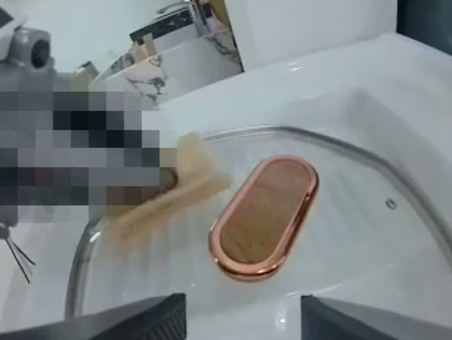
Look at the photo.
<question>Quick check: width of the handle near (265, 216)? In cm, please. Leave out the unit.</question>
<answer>3.5</answer>
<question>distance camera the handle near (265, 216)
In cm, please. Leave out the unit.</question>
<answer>10.3</answer>
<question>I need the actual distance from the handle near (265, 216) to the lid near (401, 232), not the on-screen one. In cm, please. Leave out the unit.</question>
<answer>14.3</answer>
